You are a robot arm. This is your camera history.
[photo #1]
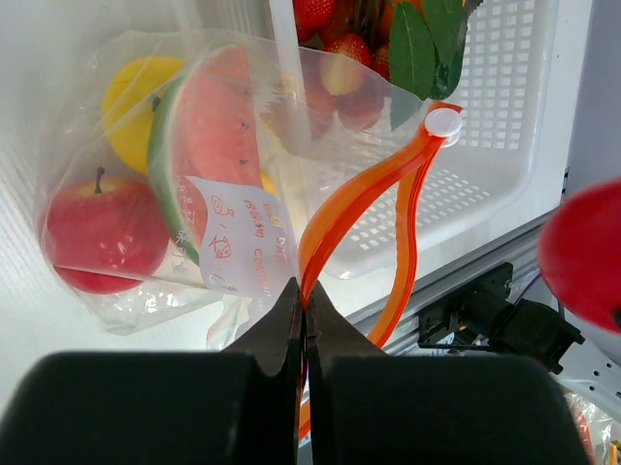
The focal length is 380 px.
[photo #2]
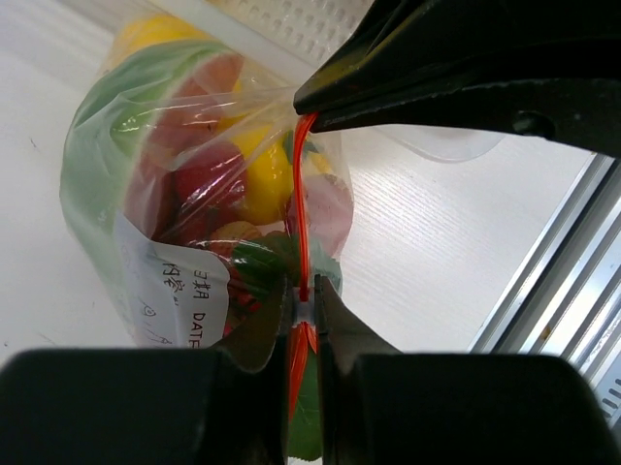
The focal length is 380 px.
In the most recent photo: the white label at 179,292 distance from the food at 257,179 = 5.6 cm
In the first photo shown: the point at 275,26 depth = 21.4 cm
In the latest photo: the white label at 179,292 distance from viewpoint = 13.2 cm
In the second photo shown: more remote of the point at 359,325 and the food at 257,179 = the food at 257,179
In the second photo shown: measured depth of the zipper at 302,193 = 15.0 cm
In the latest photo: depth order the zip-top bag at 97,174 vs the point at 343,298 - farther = the point at 343,298
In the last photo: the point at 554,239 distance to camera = 33.9 cm
